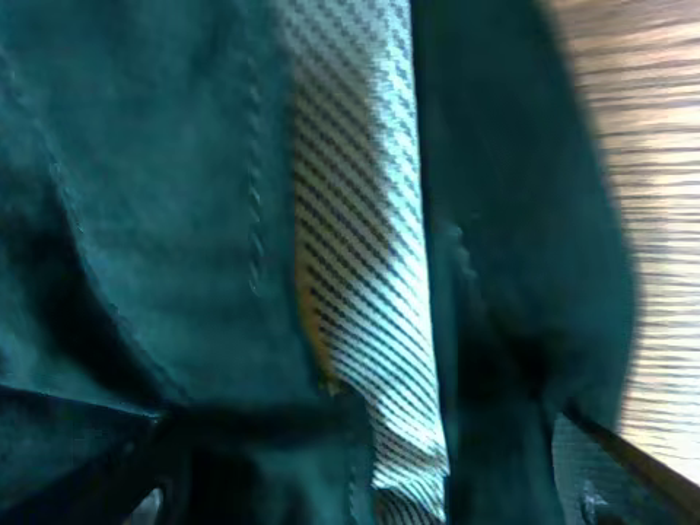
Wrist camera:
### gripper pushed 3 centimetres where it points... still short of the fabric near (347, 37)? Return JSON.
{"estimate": false}

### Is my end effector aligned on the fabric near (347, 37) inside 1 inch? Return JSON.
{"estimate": false}

